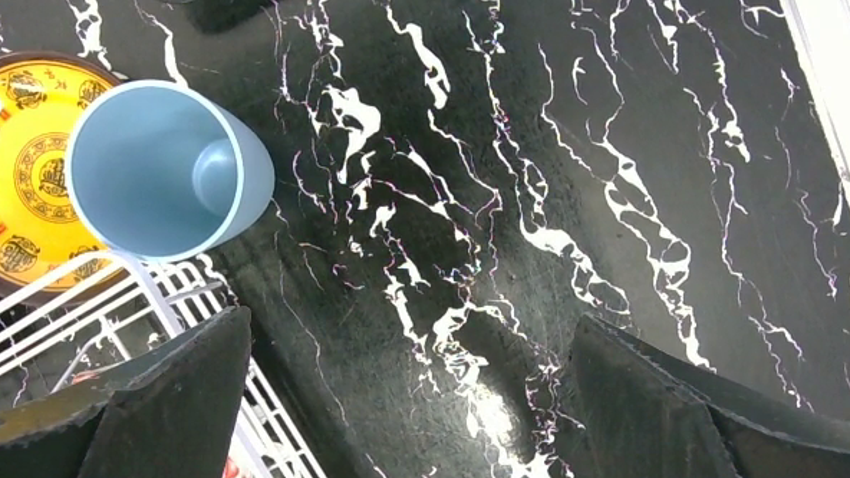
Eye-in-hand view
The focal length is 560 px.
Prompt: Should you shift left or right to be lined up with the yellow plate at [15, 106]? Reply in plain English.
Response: The yellow plate lies to the gripper's left.

